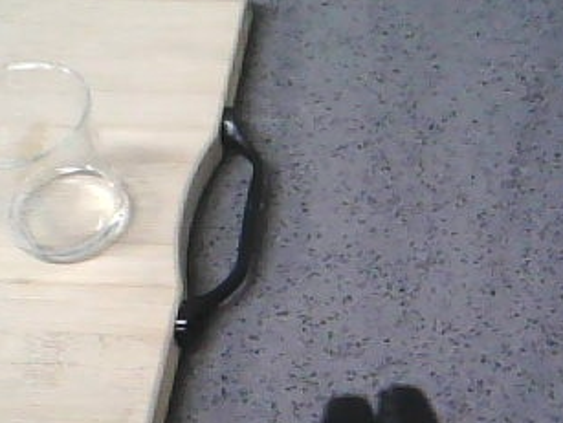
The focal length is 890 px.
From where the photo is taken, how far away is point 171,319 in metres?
0.327

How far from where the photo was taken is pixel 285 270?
0.355 m

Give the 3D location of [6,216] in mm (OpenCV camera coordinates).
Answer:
(-103, 2, 356)

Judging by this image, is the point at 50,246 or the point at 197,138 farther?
the point at 197,138

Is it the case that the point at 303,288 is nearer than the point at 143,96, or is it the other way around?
the point at 303,288

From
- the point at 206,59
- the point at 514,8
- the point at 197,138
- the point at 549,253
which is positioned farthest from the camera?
the point at 514,8

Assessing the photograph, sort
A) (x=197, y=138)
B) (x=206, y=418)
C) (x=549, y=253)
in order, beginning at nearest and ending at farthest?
(x=206, y=418) < (x=549, y=253) < (x=197, y=138)

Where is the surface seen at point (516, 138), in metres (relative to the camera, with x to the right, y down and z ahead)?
(0.102, -0.032, 0.384)

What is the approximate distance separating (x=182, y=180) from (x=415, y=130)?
0.105 metres

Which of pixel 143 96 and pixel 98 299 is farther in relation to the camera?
pixel 143 96

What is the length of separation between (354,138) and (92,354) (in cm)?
14.6

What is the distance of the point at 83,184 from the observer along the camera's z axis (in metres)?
0.365

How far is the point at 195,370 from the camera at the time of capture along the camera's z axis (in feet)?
1.090

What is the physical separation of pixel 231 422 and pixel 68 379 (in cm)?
5.7

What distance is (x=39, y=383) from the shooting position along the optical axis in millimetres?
315

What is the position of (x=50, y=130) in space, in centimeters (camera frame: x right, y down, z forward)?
(-9.4, -3.3, 38.5)

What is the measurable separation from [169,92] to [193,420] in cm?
14.8

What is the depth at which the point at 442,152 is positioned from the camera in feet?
1.257

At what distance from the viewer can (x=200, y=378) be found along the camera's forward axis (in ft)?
1.082

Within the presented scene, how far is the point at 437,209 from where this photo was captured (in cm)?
36.5

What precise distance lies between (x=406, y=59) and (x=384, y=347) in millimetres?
154

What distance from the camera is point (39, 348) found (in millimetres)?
324

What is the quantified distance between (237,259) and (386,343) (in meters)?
0.065
